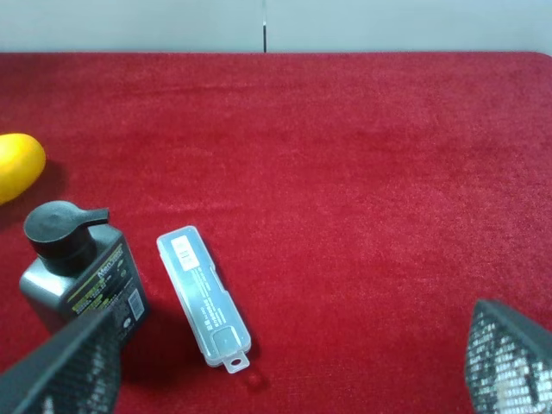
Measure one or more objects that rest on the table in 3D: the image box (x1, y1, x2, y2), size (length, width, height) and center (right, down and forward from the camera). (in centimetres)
black plastic bottle: [20, 201, 148, 344], [6.4, 3.7, 13.6], [-12.6, 5.6, 35.5] cm

